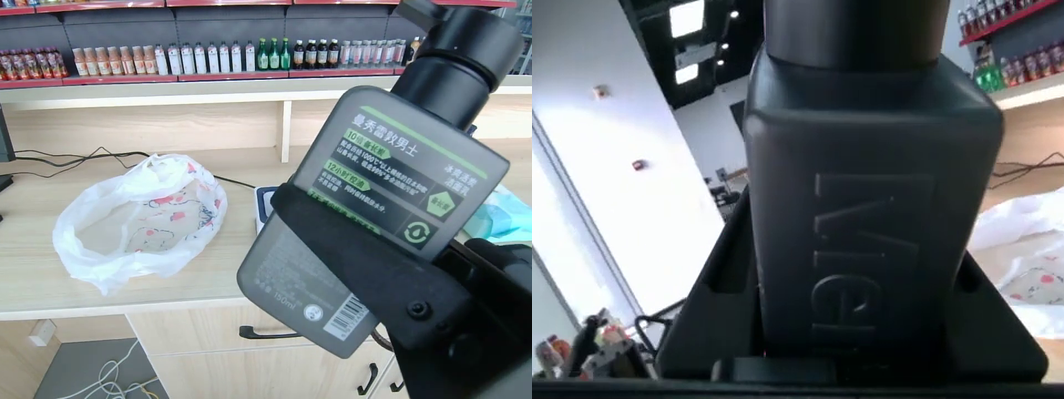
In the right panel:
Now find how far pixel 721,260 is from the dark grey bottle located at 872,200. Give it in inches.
~1.8 in.
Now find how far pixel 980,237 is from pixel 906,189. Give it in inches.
~19.7 in.
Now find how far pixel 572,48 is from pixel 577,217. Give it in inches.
~56.4 in.
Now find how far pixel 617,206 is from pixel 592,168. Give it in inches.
~15.5 in.
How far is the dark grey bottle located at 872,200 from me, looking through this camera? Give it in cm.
~5.5 cm.
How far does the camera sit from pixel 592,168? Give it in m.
~3.140 m.
